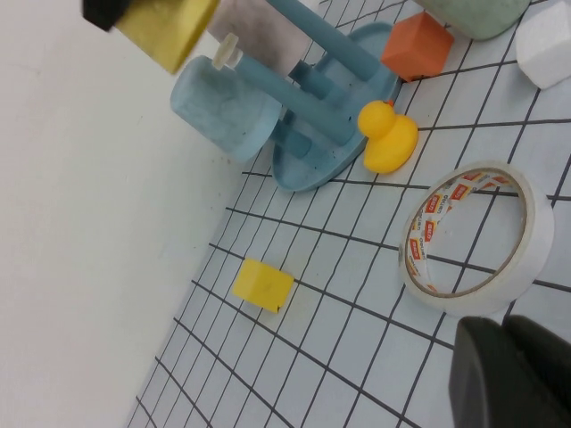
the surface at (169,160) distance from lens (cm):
64
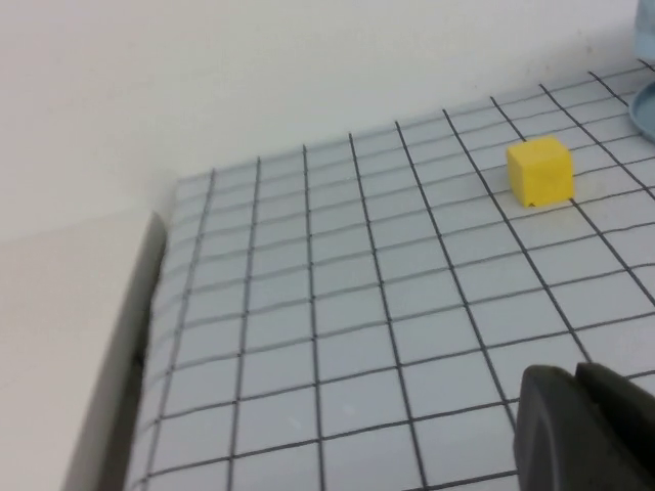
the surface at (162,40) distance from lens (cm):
59
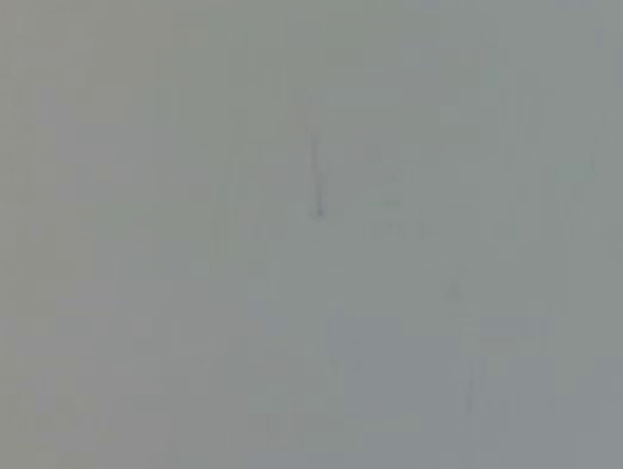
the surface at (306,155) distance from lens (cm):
47
